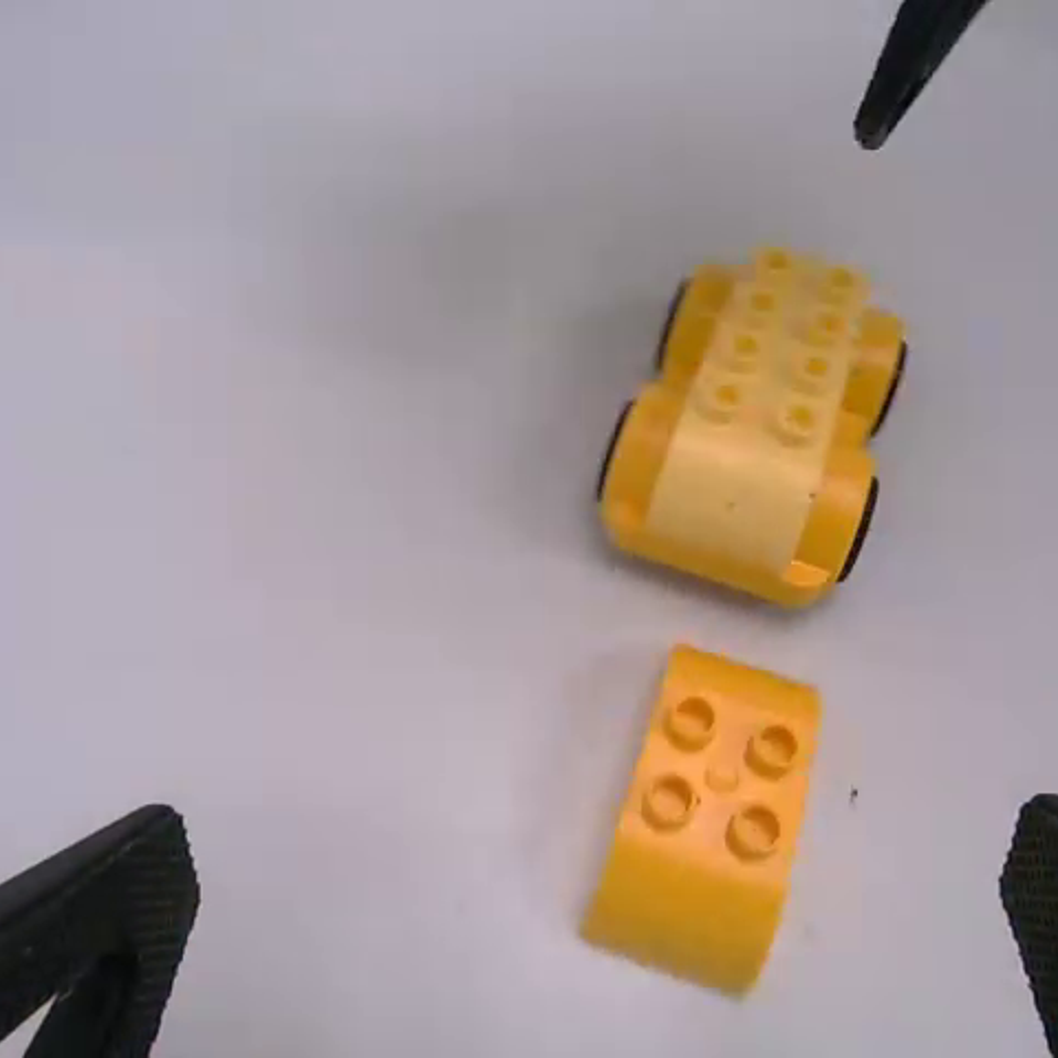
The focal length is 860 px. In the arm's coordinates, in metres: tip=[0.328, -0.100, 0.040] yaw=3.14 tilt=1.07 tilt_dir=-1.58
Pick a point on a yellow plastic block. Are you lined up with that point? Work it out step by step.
Yellow plastic block: pixel (695, 882)
Spot straight below the gripper: (599, 966)
Offset right in the image ~ 0.016 m
Offset up in the image ~ 0.010 m
Image right, in the arm's axes = (cos(yaw), sin(yaw)) = (cos(3.14), sin(3.14)) = (-1.000, 0.002)
Image up, in the arm's axes = (-sin(yaw), cos(yaw)) = (-0.002, -1.000)
Move = offset right * image right + offset up * image up = 0.016 * (-1.000, 0.002) + 0.010 * (-0.002, -1.000) = (-0.016, -0.010) m
New position = tip + move = (0.328, -0.100) + (-0.016, -0.010) = (0.312, -0.110) m
Distance to move = sqrt((-0.016)**2 + (-0.010)**2) = 0.019 m
Lined up (within 0.02 m)? 0.019 < 0.02, so yes
